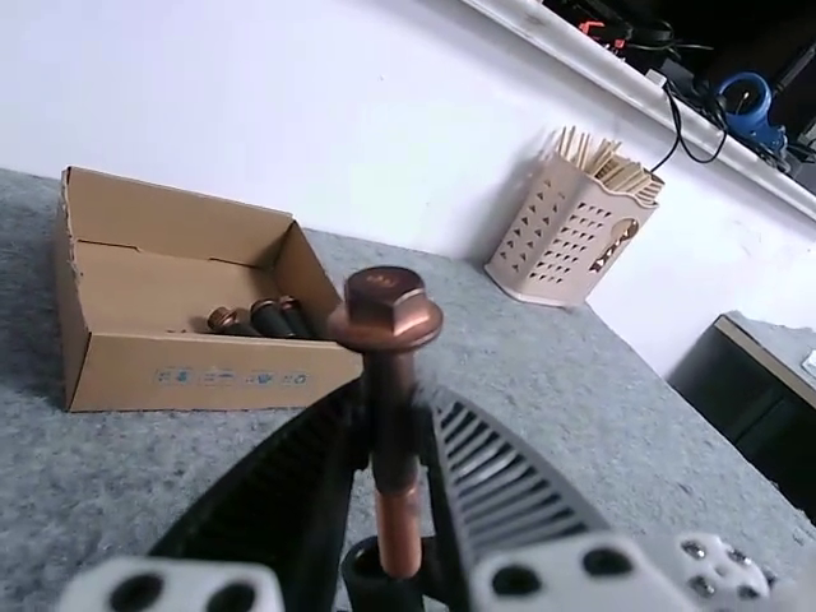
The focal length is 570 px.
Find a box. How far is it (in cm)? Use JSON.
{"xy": [151, 255], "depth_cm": 39.5}
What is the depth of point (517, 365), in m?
0.535
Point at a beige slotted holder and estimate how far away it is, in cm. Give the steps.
Position in the image: (574, 226)
Edge pixels: (533, 302), (601, 184)
Apparent size = √((601 − 533)² + (302 − 184)²) = 136 px
True size ≈ 15.7 cm
Depth = focal length × true size / apparent size = 570 × 15.7 / 136 = 65.8 cm
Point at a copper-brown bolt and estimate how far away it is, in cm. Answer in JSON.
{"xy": [386, 319], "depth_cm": 11.1}
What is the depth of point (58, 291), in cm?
32.2
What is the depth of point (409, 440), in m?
0.126
